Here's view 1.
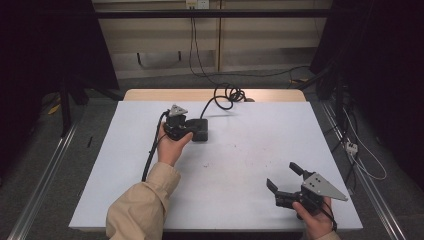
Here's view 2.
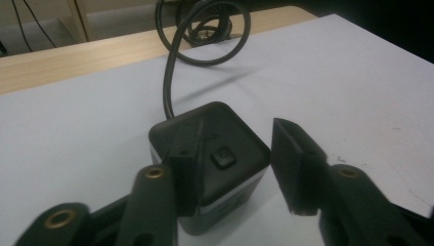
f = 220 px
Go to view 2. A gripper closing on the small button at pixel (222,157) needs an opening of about 0.5 inches.
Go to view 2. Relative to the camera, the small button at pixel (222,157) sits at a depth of 4.9 inches.
